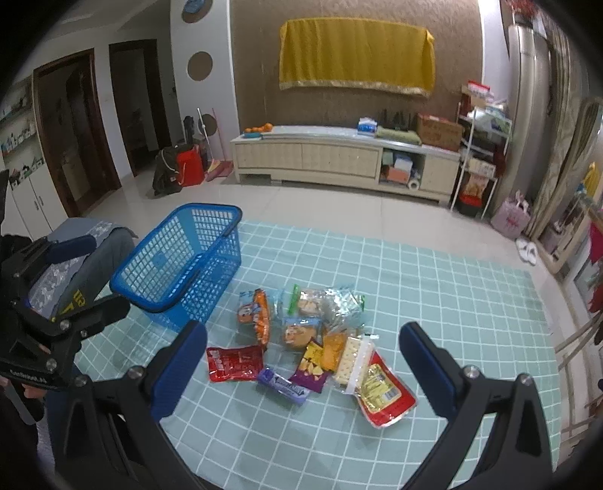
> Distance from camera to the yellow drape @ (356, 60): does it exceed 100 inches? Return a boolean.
False
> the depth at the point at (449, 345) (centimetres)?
Estimated at 33.0 centimetres.
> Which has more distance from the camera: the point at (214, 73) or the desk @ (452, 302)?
The point at (214, 73) is the farther one.
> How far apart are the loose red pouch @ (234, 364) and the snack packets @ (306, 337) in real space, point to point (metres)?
0.123 metres or so.
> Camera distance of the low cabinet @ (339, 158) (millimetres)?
Somewhere near 1496 millimetres.
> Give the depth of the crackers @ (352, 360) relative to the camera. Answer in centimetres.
About 31.2 centimetres.
